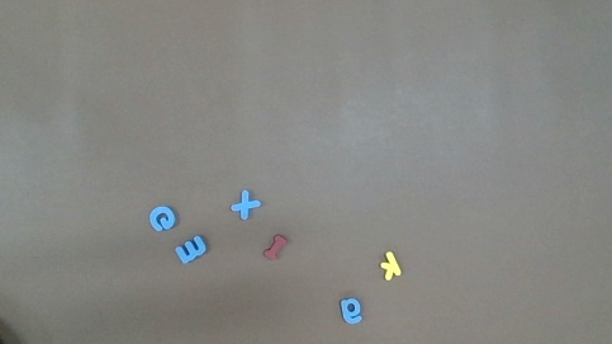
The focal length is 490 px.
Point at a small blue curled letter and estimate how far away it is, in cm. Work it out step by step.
Pixel: (194, 248)
Endpoints: (178, 257), (205, 242)
Size in pixels = sqrt((205 - 178)**2 + (257 - 242)**2) = 31 px
True size ~ 4.0 cm
Distance from the camera = focal length * true size / size in pixels = 490 * 4.0 / 31 = 63.2 cm
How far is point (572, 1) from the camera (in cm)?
63.2
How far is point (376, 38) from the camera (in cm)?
63.3
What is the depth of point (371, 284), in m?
0.642
